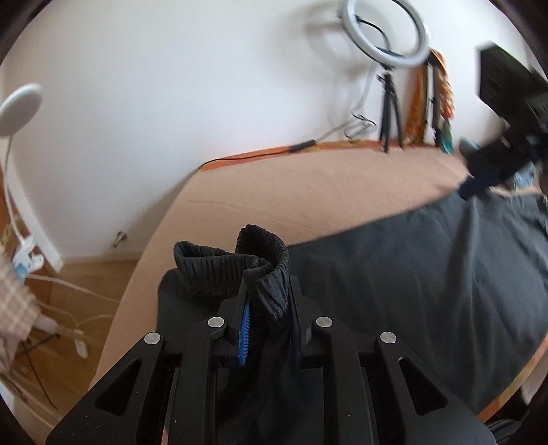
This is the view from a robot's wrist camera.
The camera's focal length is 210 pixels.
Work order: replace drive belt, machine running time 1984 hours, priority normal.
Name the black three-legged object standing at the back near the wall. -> It is a tripod stand.
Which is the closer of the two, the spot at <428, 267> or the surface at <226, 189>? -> spot at <428, 267>
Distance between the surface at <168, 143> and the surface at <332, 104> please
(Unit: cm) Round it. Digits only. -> 47
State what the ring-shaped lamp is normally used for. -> It is normally used to give even lighting for photos or videos.
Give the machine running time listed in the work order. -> The machine running time listed is 1984 hours.
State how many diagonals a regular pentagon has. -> A regular pentagon has five diagonals.
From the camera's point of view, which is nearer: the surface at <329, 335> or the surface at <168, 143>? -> surface at <329, 335>
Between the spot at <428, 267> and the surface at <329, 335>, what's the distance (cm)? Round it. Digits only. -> 14
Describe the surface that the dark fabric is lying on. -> The dark fabric is lying on a light brown tabletop set against a white wall.
